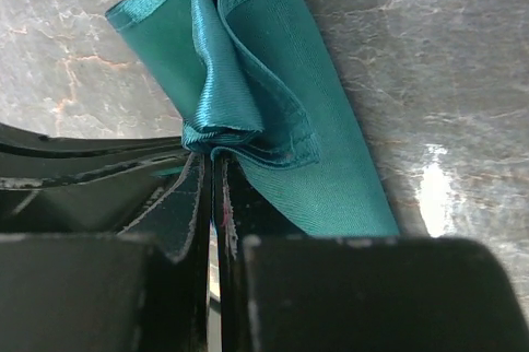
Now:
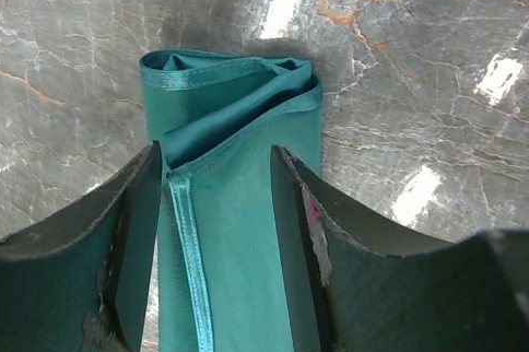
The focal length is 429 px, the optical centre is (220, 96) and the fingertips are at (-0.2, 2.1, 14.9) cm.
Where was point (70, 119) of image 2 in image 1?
[139, 78]
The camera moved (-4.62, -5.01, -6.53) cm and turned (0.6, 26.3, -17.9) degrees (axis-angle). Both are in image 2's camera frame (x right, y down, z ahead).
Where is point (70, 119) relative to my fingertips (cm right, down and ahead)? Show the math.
Same point in image 1: (139, 78)
Lens distortion: small
Corrected for the turn = (139, 78) rotated by (-0.6, -26.3, 17.9) degrees = (-87, 14)
Disparity in x = -87 - 70 = -157 px
Pixels from centre = -87 - 220 = -307 px
Depth = (focal length * move right - pixels from centre * move ahead) / disparity = (429 * (-4.62) - (-307) * (-6.53)) / (-157) = (-1981.98 - 2004.71) / (-157) = -3986.69 / (-157) = 25.4 cm
Right of the camera = (x - centre x) * depth / focal length = (70 - 220) * 25.4 / 429 = -8.9 cm
Down from the camera = (y - centre y) * depth / focal length = (119 - 96) * 25.4 / 429 = 1.4 cm
Offset = (right, down, depth) - fingertips = (-8.9, 1.4, 25.4) - (-0.2, 2.1, 14.9) = (-8.7, -0.7, 10.5) cm
Between the fingers? no
